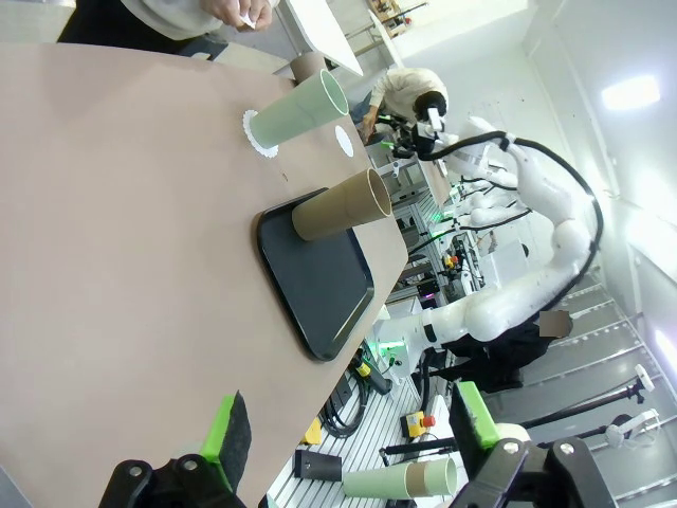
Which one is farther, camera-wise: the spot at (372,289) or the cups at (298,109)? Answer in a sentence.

Of the pair the spot at (372,289) and the cups at (298,109), the one farther out is the spot at (372,289).

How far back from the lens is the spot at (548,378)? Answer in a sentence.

From where the picture was taken, the spot at (548,378) is about 371.8 centimeters away.

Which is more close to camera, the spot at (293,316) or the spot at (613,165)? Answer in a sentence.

Weighing the spot at (293,316) against the spot at (613,165) for camera distance, the nearer is the spot at (293,316).

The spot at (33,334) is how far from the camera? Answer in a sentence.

The spot at (33,334) has a depth from the camera of 24.0 centimeters.

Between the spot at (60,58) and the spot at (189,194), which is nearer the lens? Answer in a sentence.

When the spot at (189,194) and the spot at (60,58) are compared by distance to the camera, the closer is the spot at (60,58).

